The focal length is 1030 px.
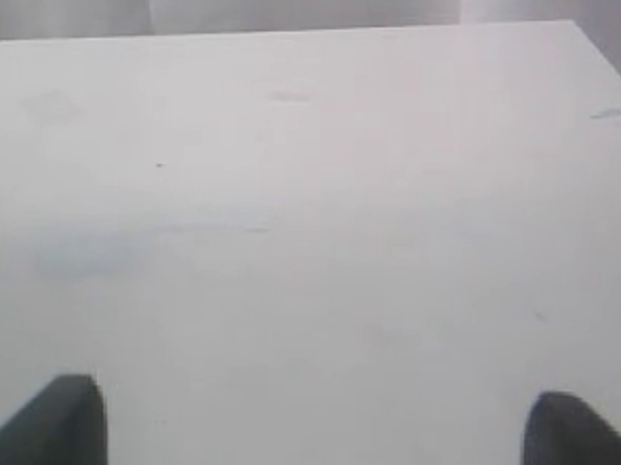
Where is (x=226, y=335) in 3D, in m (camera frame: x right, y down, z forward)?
(-0.035, 0.043, 0.436)

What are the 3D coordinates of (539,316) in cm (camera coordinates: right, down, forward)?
(9.7, 3.6, 44.2)

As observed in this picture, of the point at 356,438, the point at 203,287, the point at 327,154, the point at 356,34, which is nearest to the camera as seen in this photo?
the point at 356,438

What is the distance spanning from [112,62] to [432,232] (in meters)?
0.302

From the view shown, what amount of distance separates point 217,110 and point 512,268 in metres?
0.235

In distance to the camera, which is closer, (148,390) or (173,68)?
(148,390)

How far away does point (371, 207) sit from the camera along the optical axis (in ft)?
1.721

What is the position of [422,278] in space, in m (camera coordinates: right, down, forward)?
(0.050, 0.021, 0.468)

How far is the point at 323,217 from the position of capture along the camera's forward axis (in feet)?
1.699

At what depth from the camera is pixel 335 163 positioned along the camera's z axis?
56.8 centimetres

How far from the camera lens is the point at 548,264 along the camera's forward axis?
476 mm

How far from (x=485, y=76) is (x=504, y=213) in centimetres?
17.4

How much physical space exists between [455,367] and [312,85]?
29.4 centimetres

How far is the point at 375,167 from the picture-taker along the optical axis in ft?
1.844

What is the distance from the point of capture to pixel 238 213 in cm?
52.5

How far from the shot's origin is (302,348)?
428mm

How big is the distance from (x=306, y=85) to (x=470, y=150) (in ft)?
0.445

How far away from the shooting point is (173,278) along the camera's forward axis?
0.475 meters

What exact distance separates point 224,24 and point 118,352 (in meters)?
0.448

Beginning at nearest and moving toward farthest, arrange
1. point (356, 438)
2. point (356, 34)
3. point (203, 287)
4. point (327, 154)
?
point (356, 438) → point (203, 287) → point (327, 154) → point (356, 34)

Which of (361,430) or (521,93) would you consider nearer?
(361,430)

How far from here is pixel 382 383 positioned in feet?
1.335

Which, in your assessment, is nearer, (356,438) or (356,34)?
(356,438)
